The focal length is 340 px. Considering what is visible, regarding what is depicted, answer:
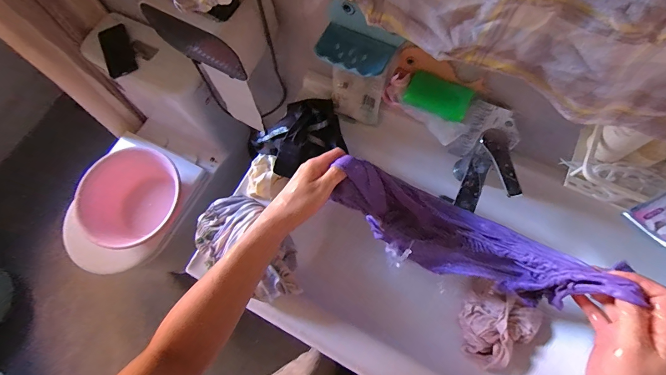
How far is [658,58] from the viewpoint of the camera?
0.24 metres

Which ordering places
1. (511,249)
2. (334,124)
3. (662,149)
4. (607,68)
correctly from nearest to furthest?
1. (607,68)
2. (511,249)
3. (662,149)
4. (334,124)

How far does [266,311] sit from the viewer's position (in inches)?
23.76

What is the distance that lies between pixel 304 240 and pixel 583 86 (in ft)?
1.87

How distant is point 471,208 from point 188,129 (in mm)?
1102

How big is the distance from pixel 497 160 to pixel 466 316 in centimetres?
33.9

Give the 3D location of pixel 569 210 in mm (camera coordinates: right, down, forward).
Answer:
(438, 43, 622)

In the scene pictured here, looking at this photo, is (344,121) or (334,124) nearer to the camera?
(334,124)

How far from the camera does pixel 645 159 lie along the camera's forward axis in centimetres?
47.7

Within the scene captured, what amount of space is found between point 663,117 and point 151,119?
1353 mm

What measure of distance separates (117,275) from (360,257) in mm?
1462

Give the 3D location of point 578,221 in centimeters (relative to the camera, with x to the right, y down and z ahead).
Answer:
(45.1, 6.2, 61.7)

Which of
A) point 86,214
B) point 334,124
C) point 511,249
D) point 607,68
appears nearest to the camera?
point 607,68

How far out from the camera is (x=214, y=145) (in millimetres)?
1342

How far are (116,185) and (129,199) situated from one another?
0.06 metres

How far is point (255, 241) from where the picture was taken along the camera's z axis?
0.40 meters

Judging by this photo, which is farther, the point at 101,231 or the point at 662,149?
the point at 101,231

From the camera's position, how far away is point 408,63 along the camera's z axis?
580 millimetres

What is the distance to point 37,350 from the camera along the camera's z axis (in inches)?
59.51

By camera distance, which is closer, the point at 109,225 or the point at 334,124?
the point at 334,124

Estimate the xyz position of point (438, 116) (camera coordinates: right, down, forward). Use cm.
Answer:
(17.8, -11.9, 56.7)

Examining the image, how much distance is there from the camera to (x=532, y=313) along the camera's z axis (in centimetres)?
65.0

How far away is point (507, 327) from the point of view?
2.062ft
